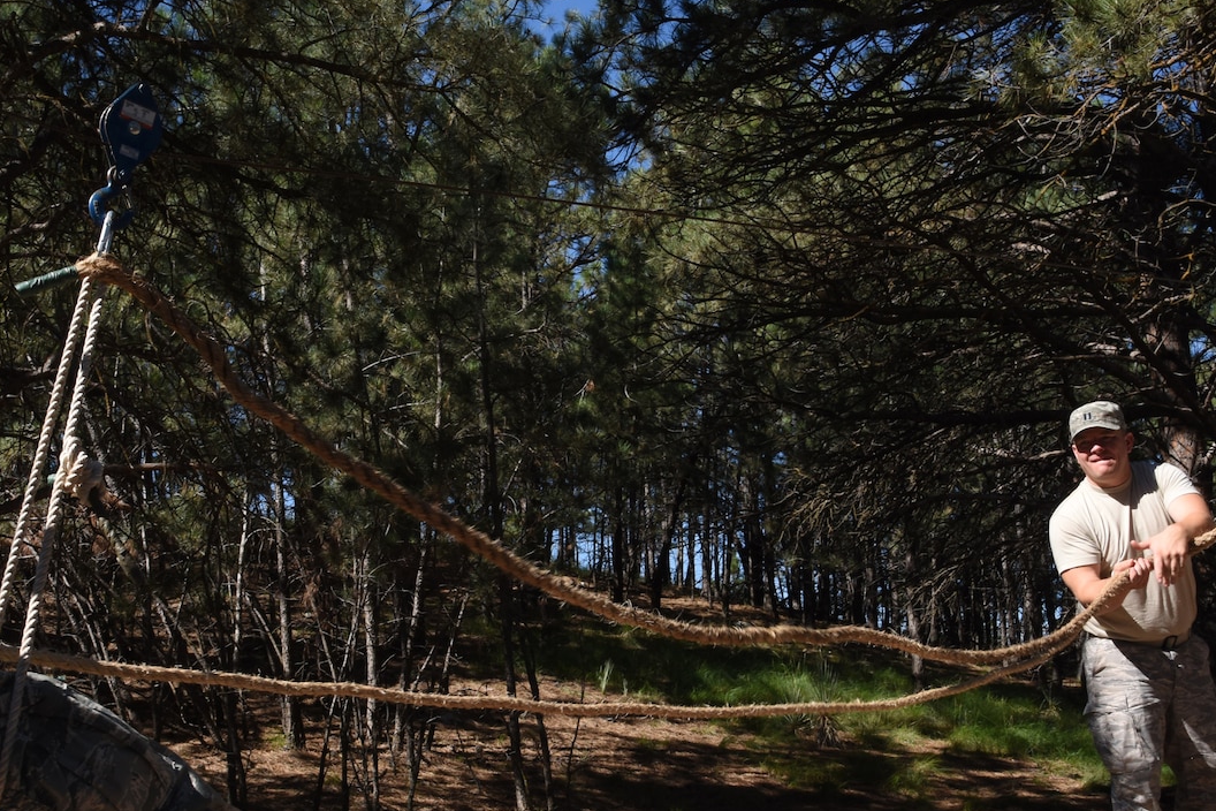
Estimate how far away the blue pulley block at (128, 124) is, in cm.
261.9
